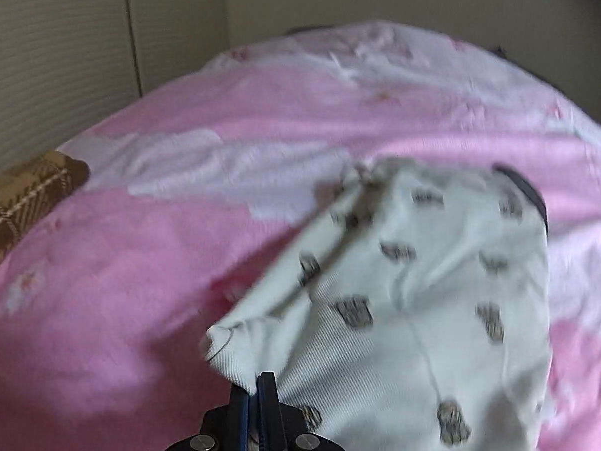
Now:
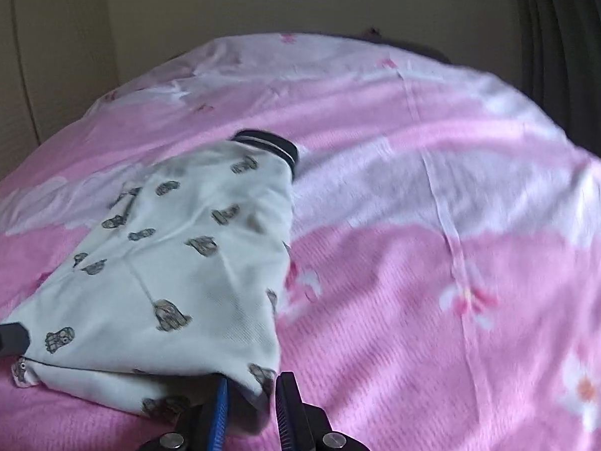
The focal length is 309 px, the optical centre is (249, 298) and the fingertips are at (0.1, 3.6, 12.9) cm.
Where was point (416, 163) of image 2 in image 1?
out of view
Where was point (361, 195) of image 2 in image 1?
[584, 287]
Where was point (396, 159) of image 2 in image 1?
out of view
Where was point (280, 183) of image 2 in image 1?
[542, 250]
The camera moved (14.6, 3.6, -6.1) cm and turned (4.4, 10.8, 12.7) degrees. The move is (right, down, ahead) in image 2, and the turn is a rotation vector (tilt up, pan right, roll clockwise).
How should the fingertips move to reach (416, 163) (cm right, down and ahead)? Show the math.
In image 1: out of view, so can't triangulate
Estimated depth ≈ 25.2 cm
Right of the camera ≈ 16.5 cm
Down from the camera ≈ -13.3 cm
From the fingertips = (right, down, depth) - fingertips = (16.5, -13.3, 25.2) - (0.1, 3.6, 12.9) = (16.4, -16.9, 12.3) cm
Would the fingertips close on that exact spot? no
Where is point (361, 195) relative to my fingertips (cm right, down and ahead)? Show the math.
In image 1: (584, 287)
Lens distortion: too large to triangulate
Estimated depth ≈ 25.3 cm
Right of the camera ≈ 10.0 cm
Down from the camera ≈ -9.2 cm
From the fingertips = (right, down, depth) - fingertips = (10.0, -9.2, 25.3) - (0.1, 3.6, 12.9) = (9.9, -12.8, 12.4) cm
Would the fingertips close on that exact spot? no
